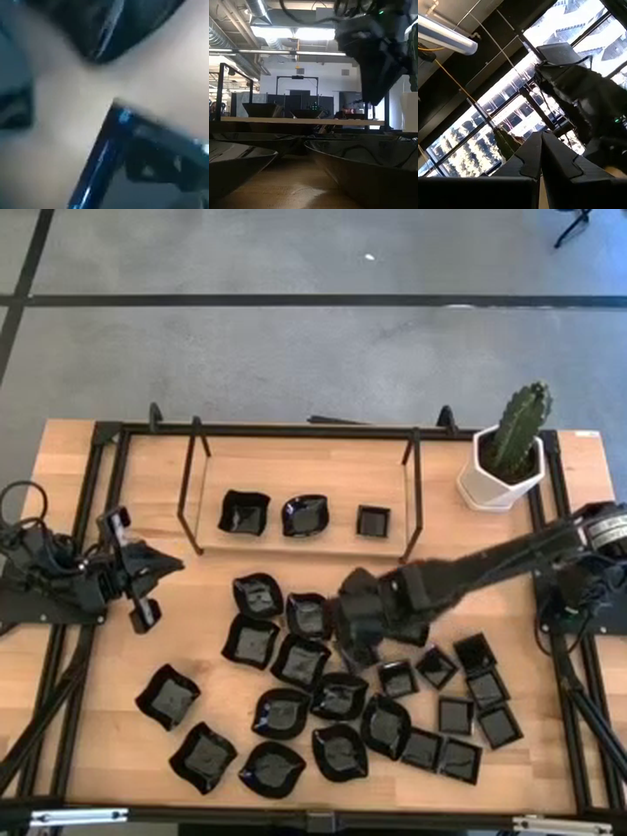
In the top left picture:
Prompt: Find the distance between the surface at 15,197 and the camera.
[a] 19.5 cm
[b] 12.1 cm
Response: a

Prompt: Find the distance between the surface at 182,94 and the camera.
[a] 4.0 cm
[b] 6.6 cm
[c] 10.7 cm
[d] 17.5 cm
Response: d

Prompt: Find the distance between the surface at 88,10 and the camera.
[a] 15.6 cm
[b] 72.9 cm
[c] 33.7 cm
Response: a

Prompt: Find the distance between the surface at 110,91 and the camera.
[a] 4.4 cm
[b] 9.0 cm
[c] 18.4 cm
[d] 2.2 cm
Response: c

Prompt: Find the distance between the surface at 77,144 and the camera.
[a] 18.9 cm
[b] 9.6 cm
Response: a

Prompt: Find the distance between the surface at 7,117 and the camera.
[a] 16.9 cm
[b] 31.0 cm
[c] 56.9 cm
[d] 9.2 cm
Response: a

